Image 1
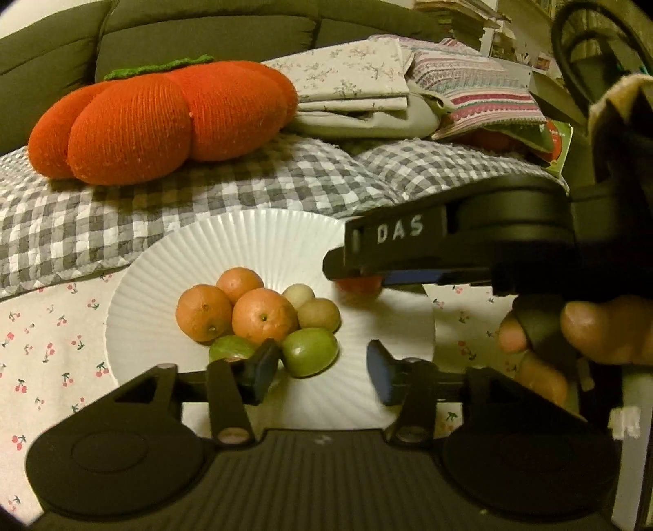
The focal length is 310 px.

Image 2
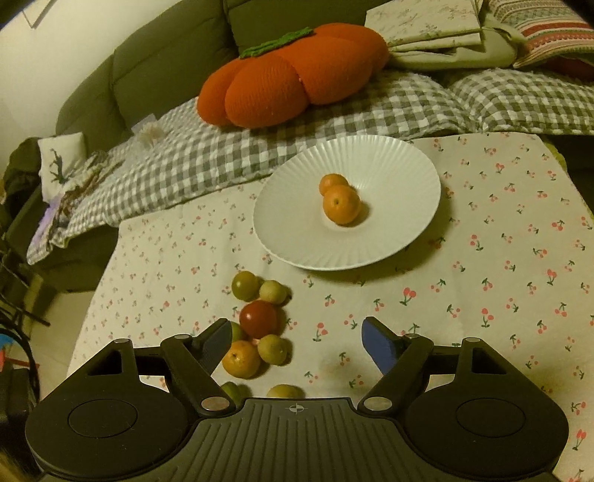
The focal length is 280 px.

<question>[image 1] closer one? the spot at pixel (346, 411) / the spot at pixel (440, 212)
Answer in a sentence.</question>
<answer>The closer one is the spot at pixel (440, 212).</answer>
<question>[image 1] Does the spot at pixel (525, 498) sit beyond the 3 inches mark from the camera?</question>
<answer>no</answer>
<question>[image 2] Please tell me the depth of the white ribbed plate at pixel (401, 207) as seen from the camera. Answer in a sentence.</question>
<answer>Its depth is about 11.0 inches.</answer>
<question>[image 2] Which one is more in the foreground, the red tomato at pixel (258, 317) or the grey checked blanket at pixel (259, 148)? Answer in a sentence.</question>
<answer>The nearer one is the red tomato.</answer>
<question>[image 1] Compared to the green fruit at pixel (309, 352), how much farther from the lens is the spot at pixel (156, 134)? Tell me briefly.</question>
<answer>Just about 1.8 inches.</answer>
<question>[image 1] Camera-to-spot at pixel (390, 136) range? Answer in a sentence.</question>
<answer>I'd say 18.4 inches.</answer>
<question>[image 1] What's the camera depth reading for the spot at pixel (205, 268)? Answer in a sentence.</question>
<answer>The camera is 8.9 inches from the spot at pixel (205, 268).</answer>
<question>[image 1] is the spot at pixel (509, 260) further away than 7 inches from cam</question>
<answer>no</answer>
